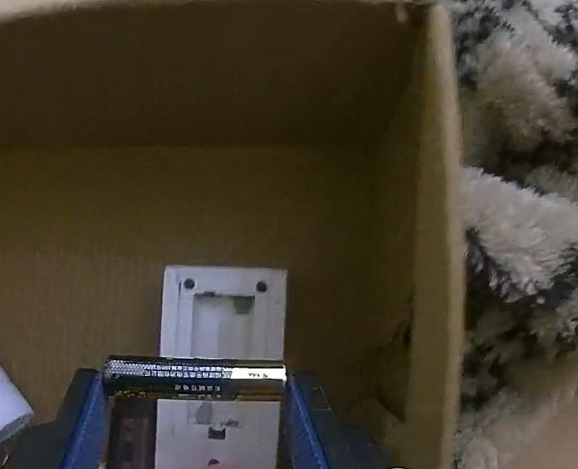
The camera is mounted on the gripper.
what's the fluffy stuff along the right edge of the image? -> grey and white shaggy rug or fabric
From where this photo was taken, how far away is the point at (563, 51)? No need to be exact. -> 18 centimeters
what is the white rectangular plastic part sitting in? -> a cardboard box
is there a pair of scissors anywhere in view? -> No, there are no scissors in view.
